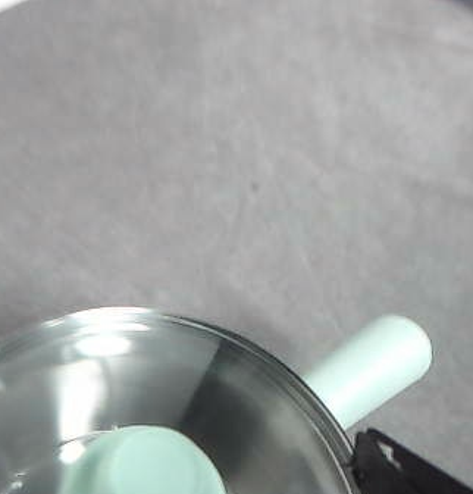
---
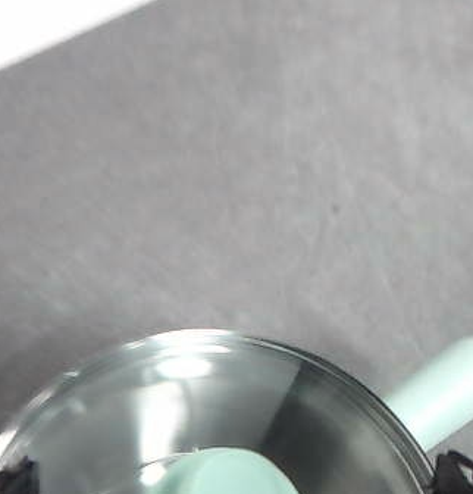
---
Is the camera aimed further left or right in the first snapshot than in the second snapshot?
right
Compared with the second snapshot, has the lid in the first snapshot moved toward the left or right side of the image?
left
